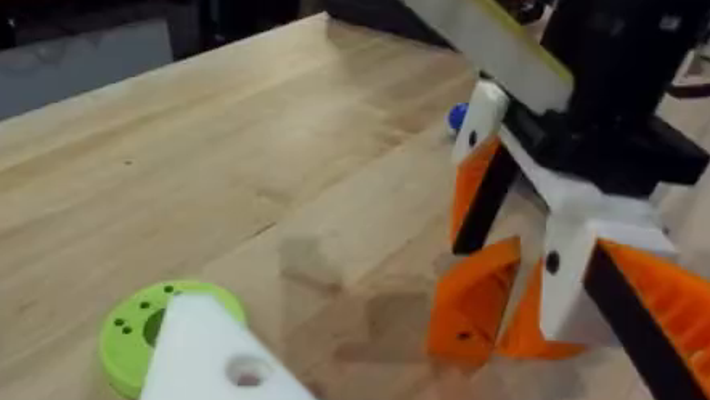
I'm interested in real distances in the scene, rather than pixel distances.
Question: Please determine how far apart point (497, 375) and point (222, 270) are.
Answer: 0.202 metres

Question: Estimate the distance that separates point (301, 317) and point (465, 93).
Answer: 0.401 metres

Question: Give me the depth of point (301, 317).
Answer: 0.389 metres

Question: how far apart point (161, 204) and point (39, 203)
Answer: 0.100 metres

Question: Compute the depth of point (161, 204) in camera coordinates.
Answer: 0.481 metres

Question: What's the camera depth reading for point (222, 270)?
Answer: 0.421 metres

